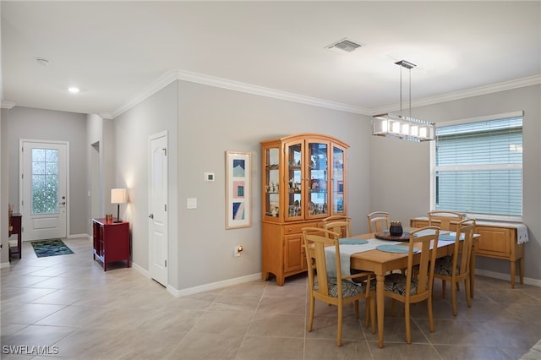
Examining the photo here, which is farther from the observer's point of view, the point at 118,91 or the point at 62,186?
the point at 62,186

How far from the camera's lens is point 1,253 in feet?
17.7

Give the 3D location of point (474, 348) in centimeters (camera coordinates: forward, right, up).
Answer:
(278, 170, -140)

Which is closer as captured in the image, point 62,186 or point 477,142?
point 477,142

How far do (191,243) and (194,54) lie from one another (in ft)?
7.25

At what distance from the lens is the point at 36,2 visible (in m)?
2.48

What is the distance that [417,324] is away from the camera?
325 centimetres

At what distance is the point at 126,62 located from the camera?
12.2 ft

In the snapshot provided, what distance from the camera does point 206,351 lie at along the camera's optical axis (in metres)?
2.77

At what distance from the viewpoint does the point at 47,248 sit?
702 centimetres

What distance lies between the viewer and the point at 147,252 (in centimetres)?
493

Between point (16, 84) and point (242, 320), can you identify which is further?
point (16, 84)

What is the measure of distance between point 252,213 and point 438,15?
10.3 feet

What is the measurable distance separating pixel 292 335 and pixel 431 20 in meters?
2.99

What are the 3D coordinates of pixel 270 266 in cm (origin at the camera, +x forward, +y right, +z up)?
(460, 1, -119)

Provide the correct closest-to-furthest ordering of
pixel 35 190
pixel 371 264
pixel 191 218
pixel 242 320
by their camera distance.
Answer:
1. pixel 371 264
2. pixel 242 320
3. pixel 191 218
4. pixel 35 190

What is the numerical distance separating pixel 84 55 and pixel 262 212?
2.86 meters

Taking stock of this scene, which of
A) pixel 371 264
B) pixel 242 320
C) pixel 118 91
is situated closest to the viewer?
pixel 371 264

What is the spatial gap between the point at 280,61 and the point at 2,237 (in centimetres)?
526

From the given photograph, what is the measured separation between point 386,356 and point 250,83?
3.52 m

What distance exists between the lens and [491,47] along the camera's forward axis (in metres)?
3.39

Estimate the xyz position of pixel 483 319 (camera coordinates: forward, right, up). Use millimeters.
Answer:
(3338, 2129, -1395)

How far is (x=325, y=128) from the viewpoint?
5.64 metres
